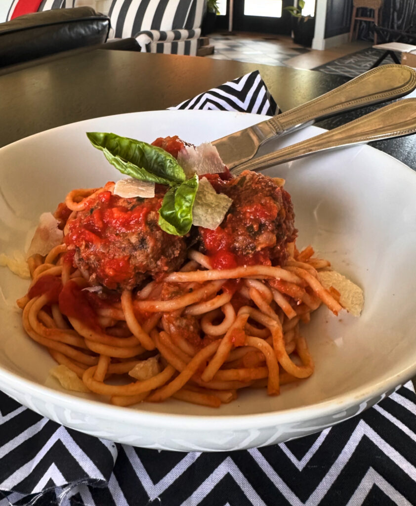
straight-line distance the meatball located at column 123, row 240 to the shaved parmesan located at column 209, row 206 ... 41 millimeters.
3D dist point column 324, row 159 to point column 80, row 309 ... 161 millimeters.
depth offset point column 42, row 156 relative to point column 80, row 309 ... 68 millimeters.
camera-to-meatball located at column 123, row 240 distance ... 304 millimeters.
Distance (point column 83, row 296, point column 42, row 156) ... 104 millimeters.
nearer of point column 324, row 159 and the shaved parmesan located at column 209, row 206 ... The shaved parmesan located at column 209, row 206.
estimated depth of point column 83, row 296 ... 325 millimeters.
